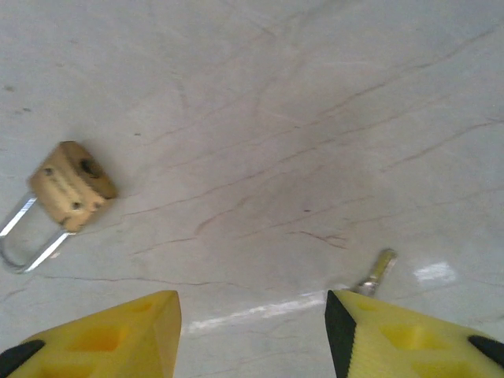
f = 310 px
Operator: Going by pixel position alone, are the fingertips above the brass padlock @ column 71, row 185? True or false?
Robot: False
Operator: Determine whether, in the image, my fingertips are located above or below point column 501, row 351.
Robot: Above
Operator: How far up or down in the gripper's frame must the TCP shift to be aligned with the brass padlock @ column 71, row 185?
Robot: Up: 0.021 meters
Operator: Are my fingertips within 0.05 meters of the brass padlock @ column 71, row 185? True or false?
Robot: False
